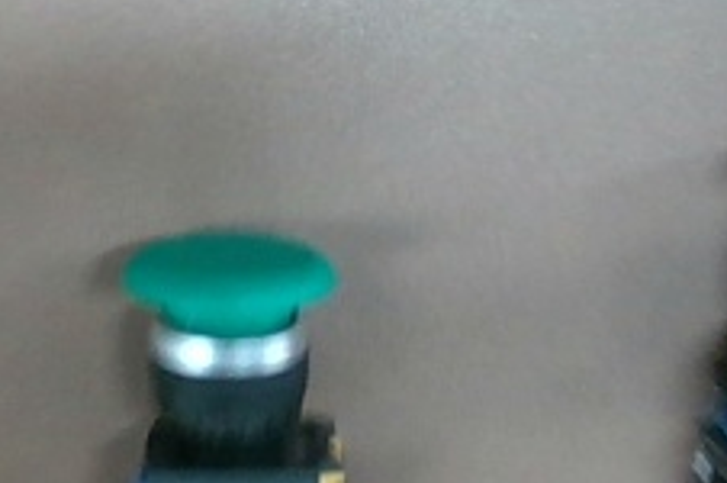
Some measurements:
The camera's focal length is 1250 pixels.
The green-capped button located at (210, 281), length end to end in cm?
3.7

